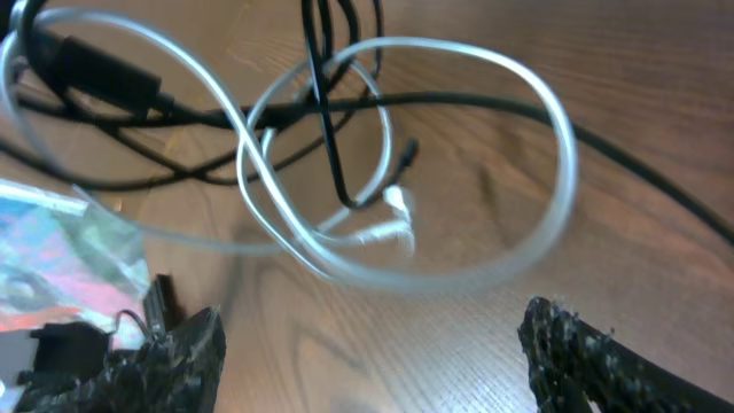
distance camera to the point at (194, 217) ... 64.4 cm.
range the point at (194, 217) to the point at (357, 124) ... 38.7 cm.
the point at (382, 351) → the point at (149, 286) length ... 52.9 cm.
